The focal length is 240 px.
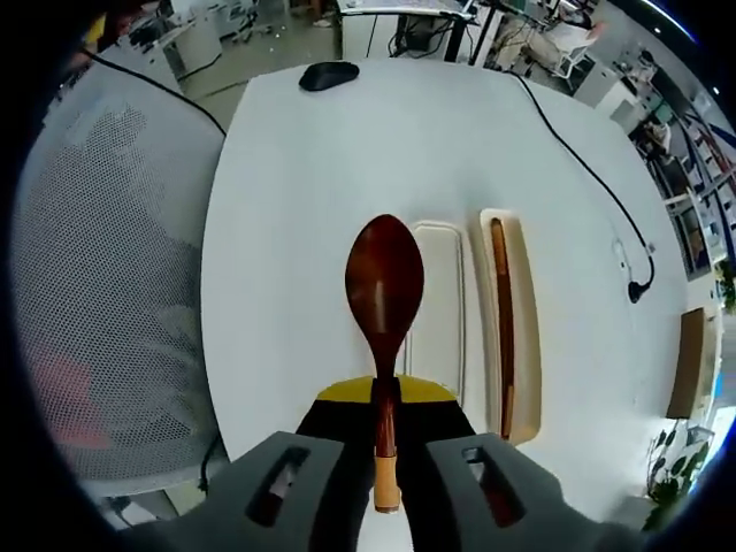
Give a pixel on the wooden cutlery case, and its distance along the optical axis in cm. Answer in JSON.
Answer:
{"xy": [510, 334], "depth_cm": 20.5}

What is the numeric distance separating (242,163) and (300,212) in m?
0.12

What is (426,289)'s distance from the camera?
0.22 m

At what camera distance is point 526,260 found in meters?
0.21

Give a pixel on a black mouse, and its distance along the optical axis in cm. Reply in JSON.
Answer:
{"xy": [327, 76], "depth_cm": 28.6}

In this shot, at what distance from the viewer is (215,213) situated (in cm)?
23.2

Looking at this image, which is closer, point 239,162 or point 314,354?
point 314,354

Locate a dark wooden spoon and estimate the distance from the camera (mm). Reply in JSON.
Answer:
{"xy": [384, 288], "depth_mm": 122}

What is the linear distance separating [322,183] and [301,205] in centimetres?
3.4

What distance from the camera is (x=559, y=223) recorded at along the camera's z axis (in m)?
0.26

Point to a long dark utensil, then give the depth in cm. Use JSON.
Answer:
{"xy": [501, 305], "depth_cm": 21.4}

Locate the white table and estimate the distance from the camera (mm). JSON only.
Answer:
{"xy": [299, 230], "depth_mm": 231}

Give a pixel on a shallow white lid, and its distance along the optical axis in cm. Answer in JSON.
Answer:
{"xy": [439, 311], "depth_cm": 21.6}

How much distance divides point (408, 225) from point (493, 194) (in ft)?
0.39

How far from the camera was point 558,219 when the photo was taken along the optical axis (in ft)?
0.86

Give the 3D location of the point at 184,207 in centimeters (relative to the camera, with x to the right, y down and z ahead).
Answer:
(-23.4, -7.2, 21.3)

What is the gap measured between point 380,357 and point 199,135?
13.99 inches

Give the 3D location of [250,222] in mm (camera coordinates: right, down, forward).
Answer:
(-140, -48, 231)

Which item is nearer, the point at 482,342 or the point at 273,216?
the point at 482,342

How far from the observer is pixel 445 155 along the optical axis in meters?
0.27

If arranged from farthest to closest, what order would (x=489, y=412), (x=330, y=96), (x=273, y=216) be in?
(x=330, y=96) → (x=273, y=216) → (x=489, y=412)

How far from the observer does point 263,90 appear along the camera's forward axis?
12.02 inches

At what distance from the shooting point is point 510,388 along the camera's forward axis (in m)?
0.19
